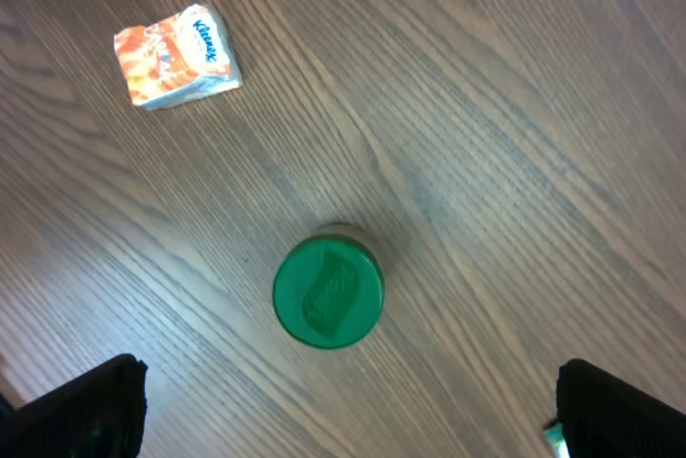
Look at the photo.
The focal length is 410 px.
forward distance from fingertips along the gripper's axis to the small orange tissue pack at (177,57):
23 cm
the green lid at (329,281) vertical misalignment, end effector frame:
6 cm down
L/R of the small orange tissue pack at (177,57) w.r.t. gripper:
left
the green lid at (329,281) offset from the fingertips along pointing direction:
13 cm
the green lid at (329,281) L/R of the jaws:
left
